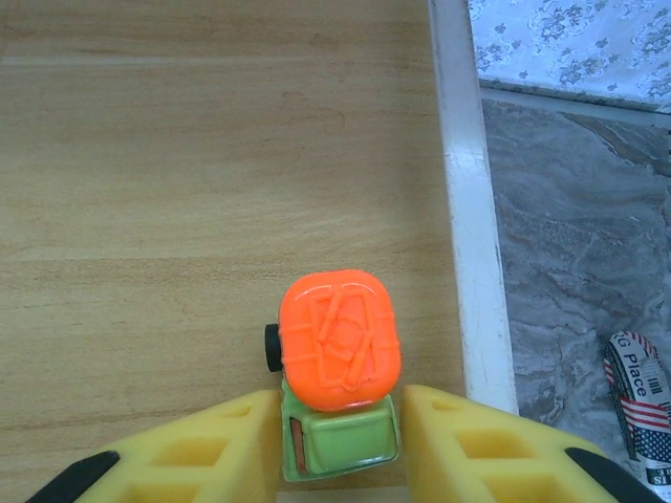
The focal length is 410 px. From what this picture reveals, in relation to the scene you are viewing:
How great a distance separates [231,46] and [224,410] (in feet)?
0.396

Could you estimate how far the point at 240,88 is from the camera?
138 millimetres

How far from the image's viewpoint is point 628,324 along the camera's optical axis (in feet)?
1.516

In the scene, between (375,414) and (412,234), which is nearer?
(375,414)

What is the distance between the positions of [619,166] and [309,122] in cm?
52.6

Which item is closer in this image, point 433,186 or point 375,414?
point 375,414

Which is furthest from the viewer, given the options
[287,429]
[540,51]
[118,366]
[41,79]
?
[540,51]

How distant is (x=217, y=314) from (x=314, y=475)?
0.053m

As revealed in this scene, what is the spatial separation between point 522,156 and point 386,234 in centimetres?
45.2

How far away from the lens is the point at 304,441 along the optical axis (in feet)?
0.285

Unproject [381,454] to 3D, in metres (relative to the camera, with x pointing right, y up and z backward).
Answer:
(0.009, -0.043, -0.087)

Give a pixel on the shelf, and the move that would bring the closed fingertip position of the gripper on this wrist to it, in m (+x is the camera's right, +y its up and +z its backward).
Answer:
(157,210), offset (-0.057, 0.048, -0.033)

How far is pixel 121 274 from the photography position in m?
0.121

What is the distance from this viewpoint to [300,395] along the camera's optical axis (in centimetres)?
8.3

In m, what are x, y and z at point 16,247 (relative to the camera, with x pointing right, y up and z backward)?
(-0.097, 0.001, -0.122)

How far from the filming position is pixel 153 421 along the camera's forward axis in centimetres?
11.2

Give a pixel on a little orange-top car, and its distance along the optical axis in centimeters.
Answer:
[338, 341], 8.4 centimeters

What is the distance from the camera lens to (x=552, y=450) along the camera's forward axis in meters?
0.063

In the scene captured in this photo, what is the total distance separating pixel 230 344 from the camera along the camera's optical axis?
11.8 cm
